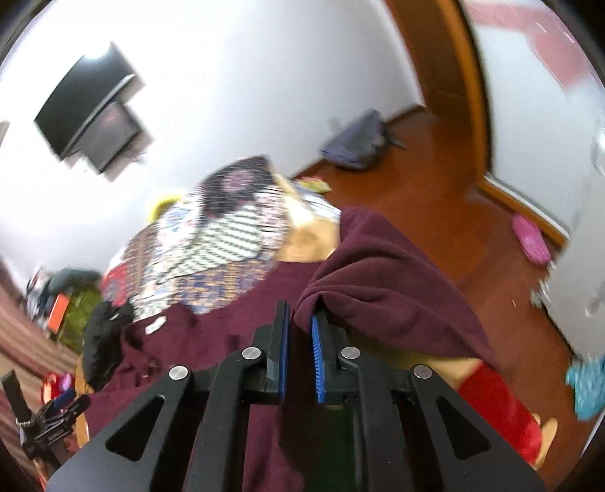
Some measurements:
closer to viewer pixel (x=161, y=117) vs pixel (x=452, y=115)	Pixel (x=161, y=117).
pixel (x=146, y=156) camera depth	1161 mm.
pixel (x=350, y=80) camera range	1304 mm.
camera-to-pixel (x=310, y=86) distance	1265 mm.
